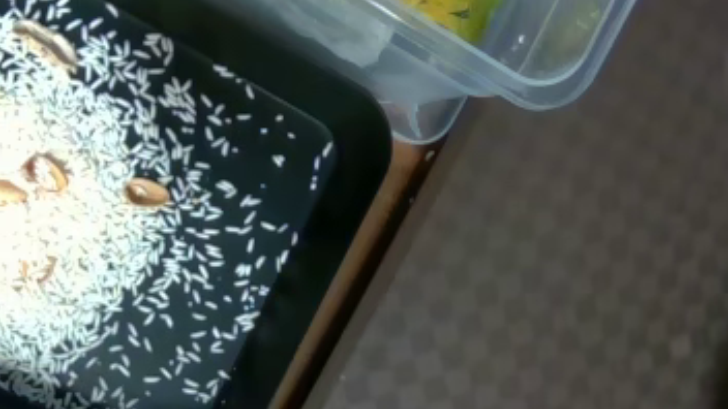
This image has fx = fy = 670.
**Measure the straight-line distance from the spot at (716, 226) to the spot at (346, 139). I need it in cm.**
21.1 cm

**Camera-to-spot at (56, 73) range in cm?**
26.7 cm

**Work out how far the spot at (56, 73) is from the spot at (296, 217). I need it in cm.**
12.0 cm

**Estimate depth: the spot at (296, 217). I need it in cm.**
30.6 cm

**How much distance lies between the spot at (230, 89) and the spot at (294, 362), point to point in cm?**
12.6 cm

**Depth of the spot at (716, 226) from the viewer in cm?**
38.6 cm

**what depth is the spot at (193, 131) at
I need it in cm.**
28.8 cm

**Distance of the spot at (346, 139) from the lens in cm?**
30.8 cm

